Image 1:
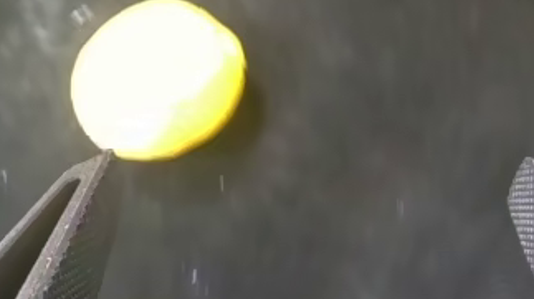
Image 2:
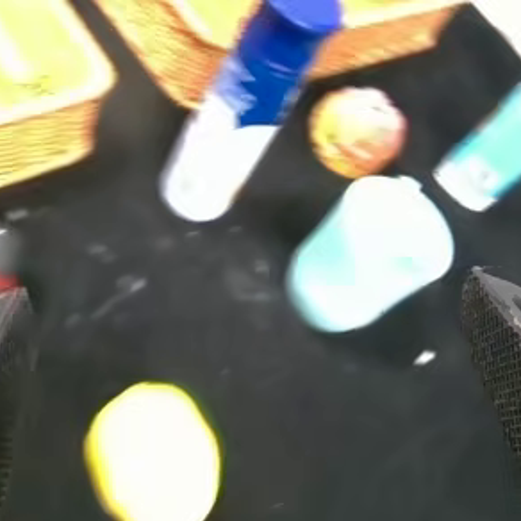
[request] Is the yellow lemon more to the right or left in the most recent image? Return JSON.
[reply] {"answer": "left"}
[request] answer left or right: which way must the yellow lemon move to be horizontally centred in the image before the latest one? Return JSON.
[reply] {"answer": "right"}
